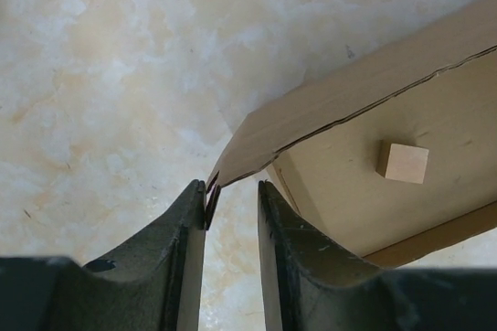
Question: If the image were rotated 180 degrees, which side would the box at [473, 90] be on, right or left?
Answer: left

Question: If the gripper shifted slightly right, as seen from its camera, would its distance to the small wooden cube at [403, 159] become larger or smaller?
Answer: smaller

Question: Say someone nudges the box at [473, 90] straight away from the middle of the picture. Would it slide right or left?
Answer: right

